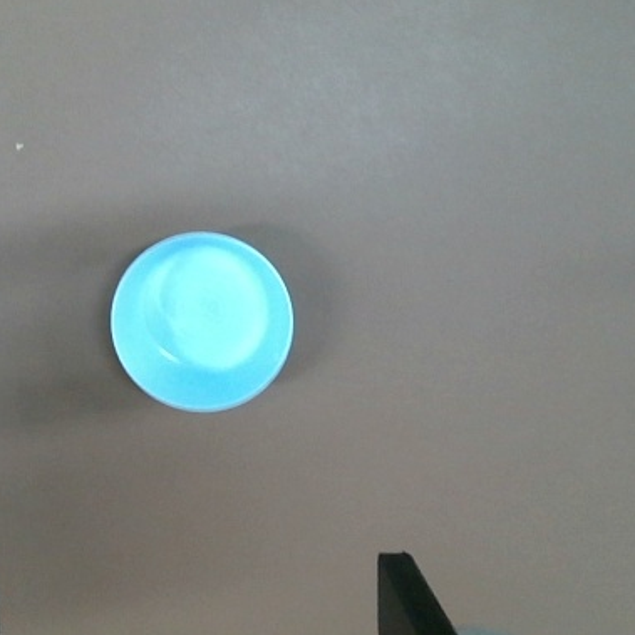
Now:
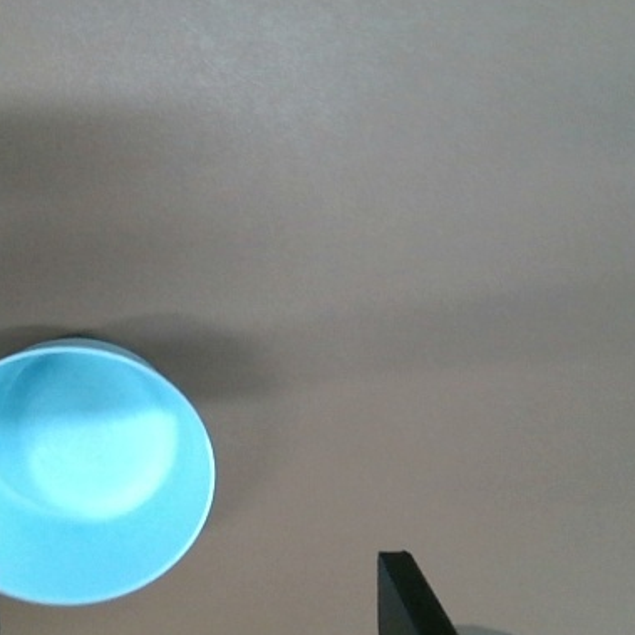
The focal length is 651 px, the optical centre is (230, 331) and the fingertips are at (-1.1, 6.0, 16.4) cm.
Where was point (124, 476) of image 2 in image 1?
[236, 342]
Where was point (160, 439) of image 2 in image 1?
[257, 313]
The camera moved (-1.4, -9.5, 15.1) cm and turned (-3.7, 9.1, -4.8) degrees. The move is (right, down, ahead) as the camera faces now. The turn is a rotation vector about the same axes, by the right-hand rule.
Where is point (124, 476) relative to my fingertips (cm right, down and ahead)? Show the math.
Same point in image 1: (236, 342)
Lens distortion: small
With the camera's turn undone = (236, 342) rotated by (3.7, -9.1, 4.8) degrees = (133, 296)
Shift in y = 296 - 476 = -180 px
Pixels from centre = 296 - 331 = -35 px
Depth = (focal length * move down - pixels from centre * move ahead) / shift = (651 * (-9.5) - (-35) * 15.1) / (-180) = (-6184.5 - (-528.5)) / (-180) = -5656 / (-180) = 31.4 cm
Right of the camera = (x - centre x) * depth / focal length = (124 - 230) * 31.4 / 651 = -5.1 cm
Down from the camera = (y - centre y) * depth / focal length = (476 - 331) * 31.4 / 651 = 7.0 cm
Offset = (right, down, depth) - fingertips = (-5.1, 7.0, 31.4) - (-1.1, 6.0, 16.4) = (-4.0, 1.0, 15.0) cm
Between the fingers? no
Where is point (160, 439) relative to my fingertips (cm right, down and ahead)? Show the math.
Same point in image 1: (257, 313)
Lens distortion: small
With the camera's turn undone = (257, 313) rotated by (3.7, -9.1, 4.8) degrees = (156, 269)
Shift in y = 269 - 439 = -170 px
Pixels from centre = 269 - 331 = -62 px
Depth = (focal length * move down - pixels from centre * move ahead) / shift = (651 * (-9.5) - (-62) * 15.1) / (-170) = (-6184.5 - (-936.2)) / (-170) = -5248.3 / (-170) = 30.9 cm
Right of the camera = (x - centre x) * depth / focal length = (160 - 230) * 30.9 / 651 = -3.3 cm
Down from the camera = (y - centre y) * depth / focal length = (439 - 331) * 30.9 / 651 = 5.1 cm
Offset = (right, down, depth) - fingertips = (-3.3, 5.1, 30.9) - (-1.1, 6.0, 16.4) = (-2.2, -0.9, 14.5) cm
Between the fingers? no
